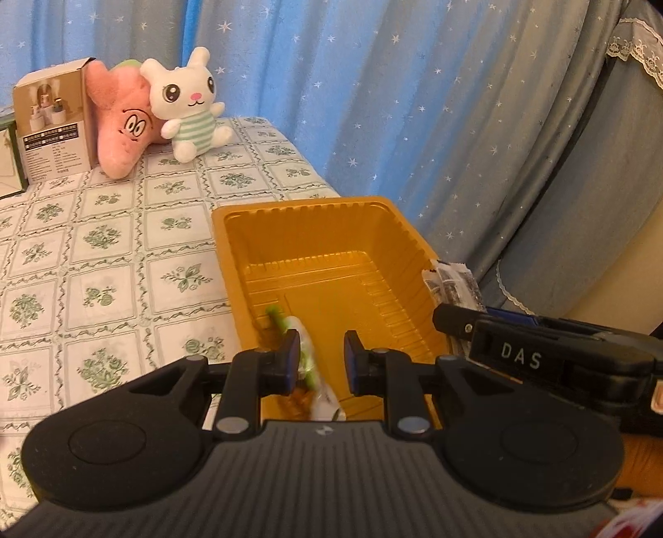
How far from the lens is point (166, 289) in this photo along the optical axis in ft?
0.953

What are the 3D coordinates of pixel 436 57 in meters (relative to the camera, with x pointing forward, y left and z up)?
(0.669, -0.308, 0.555)

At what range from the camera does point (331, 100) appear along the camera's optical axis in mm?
735

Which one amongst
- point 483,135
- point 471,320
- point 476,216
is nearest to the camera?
point 471,320

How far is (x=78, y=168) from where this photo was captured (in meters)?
0.385

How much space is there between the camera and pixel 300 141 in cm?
80.4

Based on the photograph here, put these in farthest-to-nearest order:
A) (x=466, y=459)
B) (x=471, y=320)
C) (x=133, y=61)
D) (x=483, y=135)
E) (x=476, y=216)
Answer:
(x=476, y=216)
(x=483, y=135)
(x=133, y=61)
(x=471, y=320)
(x=466, y=459)

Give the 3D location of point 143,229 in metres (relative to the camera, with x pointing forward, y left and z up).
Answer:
(0.336, 0.223, 0.039)

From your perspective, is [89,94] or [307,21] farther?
[307,21]

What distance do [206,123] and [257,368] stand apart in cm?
47.6

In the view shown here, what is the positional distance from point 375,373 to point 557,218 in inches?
42.19

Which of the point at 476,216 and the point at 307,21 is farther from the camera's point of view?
the point at 476,216

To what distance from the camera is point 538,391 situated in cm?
6.2

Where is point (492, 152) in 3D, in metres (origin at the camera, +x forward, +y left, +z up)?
(0.881, -0.562, 0.365)

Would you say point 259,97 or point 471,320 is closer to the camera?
point 471,320

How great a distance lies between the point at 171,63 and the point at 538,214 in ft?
4.010

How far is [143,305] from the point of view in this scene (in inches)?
10.63

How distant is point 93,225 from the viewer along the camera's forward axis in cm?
31.9

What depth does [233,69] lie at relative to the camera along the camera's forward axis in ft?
1.858

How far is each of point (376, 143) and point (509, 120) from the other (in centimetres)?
47.2

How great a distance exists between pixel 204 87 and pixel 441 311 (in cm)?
46.5

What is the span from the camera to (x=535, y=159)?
0.871 metres

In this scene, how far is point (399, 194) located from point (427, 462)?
106.8 centimetres
